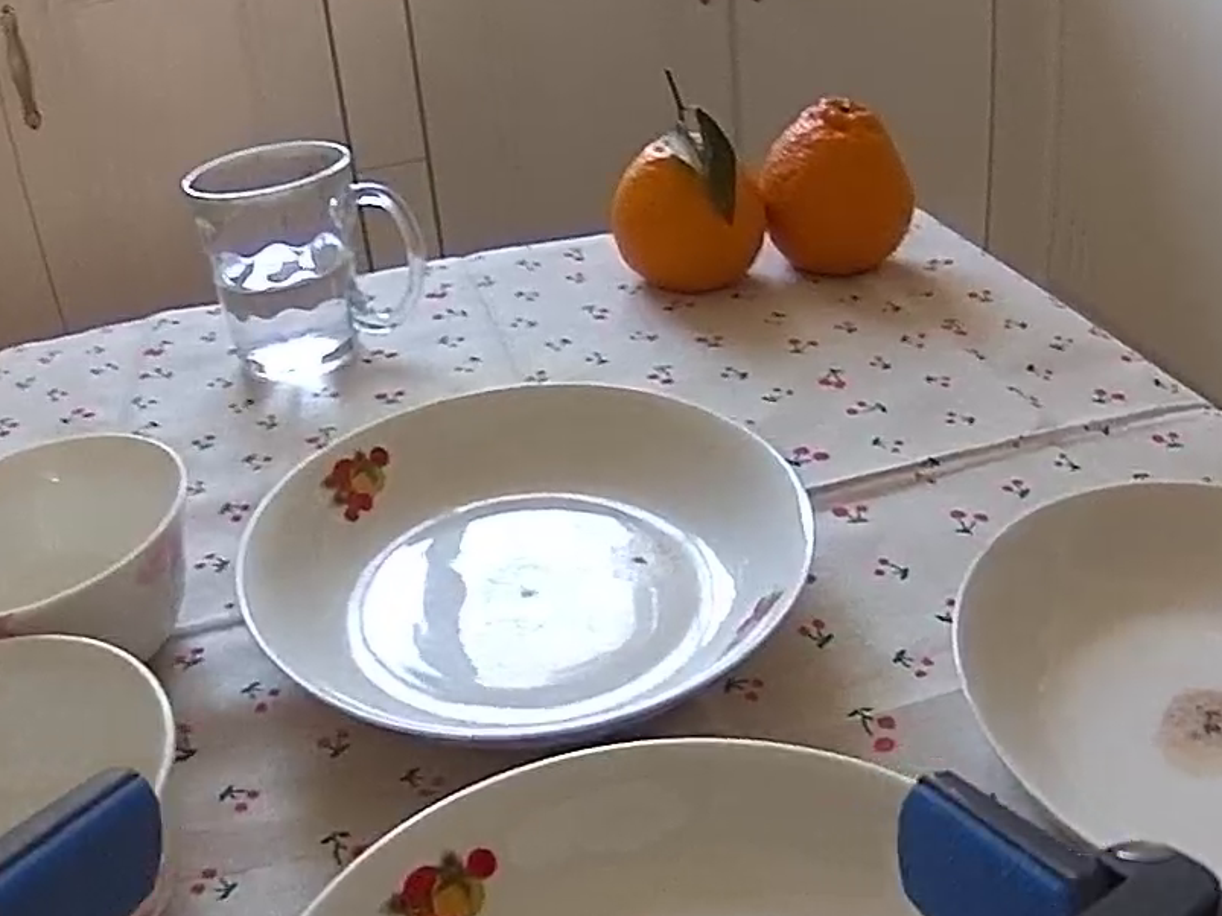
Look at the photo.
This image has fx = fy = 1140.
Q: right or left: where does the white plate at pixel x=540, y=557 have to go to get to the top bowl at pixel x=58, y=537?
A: left
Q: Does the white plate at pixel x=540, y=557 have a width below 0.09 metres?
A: nope
